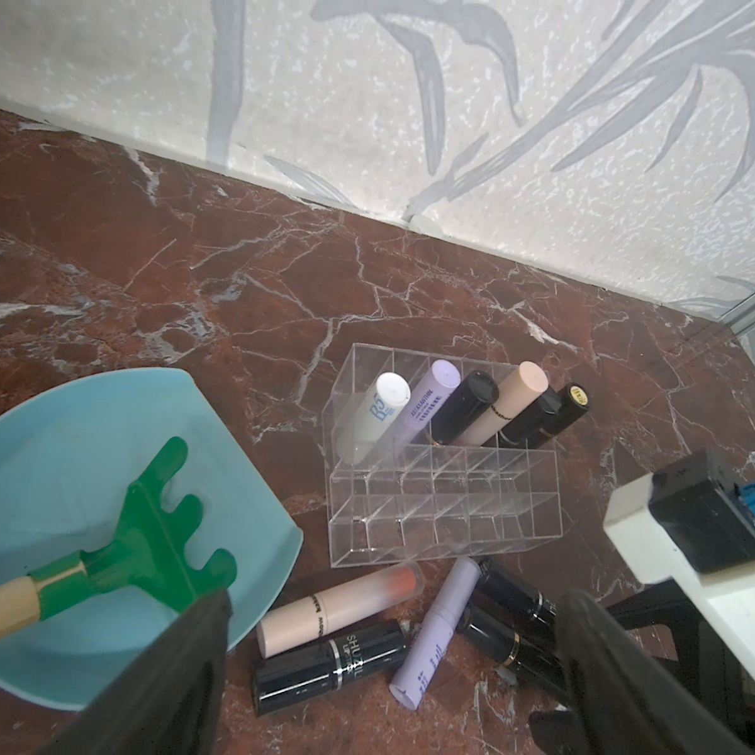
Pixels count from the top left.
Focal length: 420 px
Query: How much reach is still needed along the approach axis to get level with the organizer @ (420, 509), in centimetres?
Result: About 14.6cm.
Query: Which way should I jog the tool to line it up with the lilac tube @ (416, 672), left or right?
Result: Right.
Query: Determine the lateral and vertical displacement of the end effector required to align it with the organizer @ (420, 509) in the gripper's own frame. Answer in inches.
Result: Right by 0.8in / down by 4.3in.
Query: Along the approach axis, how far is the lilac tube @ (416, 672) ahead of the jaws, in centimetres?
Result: About 6.7cm.
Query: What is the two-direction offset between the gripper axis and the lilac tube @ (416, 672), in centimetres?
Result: Right by 1.3cm / down by 13.6cm.
